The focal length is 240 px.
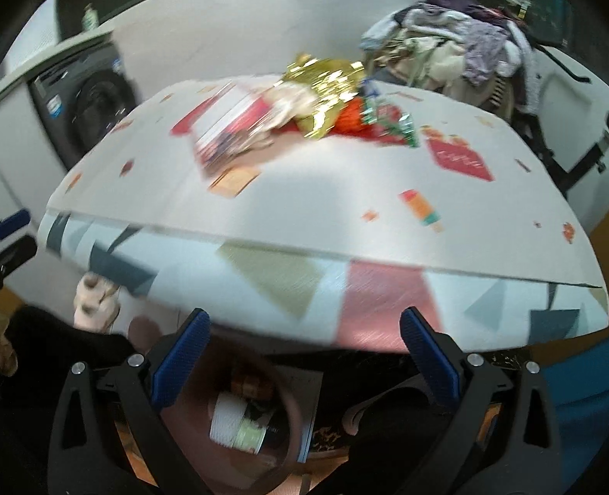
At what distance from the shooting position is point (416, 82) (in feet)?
1.887

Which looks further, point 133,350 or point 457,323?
point 133,350

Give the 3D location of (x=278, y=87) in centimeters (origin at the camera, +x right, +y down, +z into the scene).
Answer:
(-3.2, -19.7, 24.5)

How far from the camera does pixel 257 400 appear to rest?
412 millimetres

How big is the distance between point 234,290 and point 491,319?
0.205 meters

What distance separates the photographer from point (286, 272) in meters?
0.172

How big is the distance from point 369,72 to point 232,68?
669 mm

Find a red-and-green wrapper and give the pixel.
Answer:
[383,119]

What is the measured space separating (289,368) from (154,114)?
0.654 metres

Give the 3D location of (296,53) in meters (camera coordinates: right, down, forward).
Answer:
(-0.038, -0.940, 0.871)

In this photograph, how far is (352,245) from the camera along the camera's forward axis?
0.181 m

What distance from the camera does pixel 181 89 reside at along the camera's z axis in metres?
0.471

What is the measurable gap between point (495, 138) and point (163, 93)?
2.671 ft

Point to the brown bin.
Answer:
[189, 438]

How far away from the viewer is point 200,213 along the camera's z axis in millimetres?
205

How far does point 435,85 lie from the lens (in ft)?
1.783

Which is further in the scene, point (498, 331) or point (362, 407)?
point (362, 407)

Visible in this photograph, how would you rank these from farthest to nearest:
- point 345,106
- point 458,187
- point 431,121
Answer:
point 431,121
point 345,106
point 458,187

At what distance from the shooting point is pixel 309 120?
0.263m
